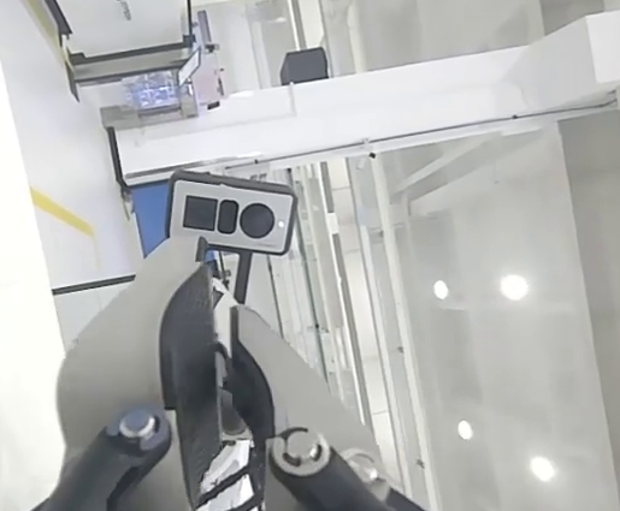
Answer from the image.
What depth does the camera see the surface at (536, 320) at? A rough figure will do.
12 ft

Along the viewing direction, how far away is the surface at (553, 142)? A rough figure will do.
12 ft

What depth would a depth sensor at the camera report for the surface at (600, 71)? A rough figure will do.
10 ft

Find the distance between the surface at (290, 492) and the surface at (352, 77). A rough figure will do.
11 ft

